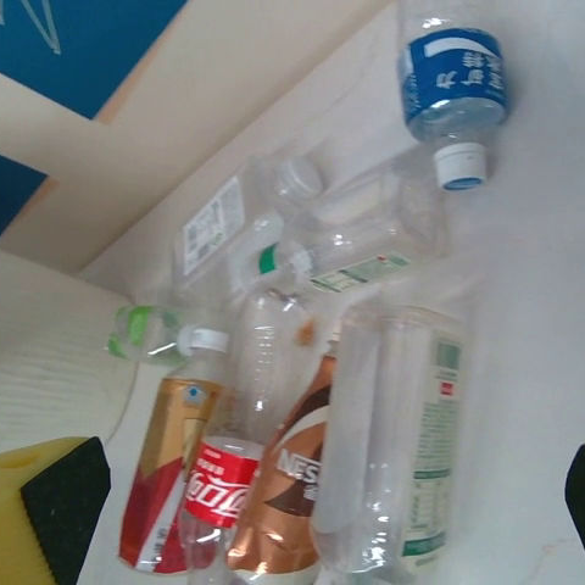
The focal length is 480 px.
Pushing the cap at (461, 163) rightward: does that bring it nearer the image centre? Answer: no
Which of the cap at (461, 163) or the blue-capped bottle at (450, 67) leaves more empty space between itself and the top of the image? Answer: the cap
If y counts upward from the bottom of the image, does min(y of the blue-capped bottle at (450, 67), y of the cap at (461, 163)) equal the y of the blue-capped bottle at (450, 67)? Answer: no
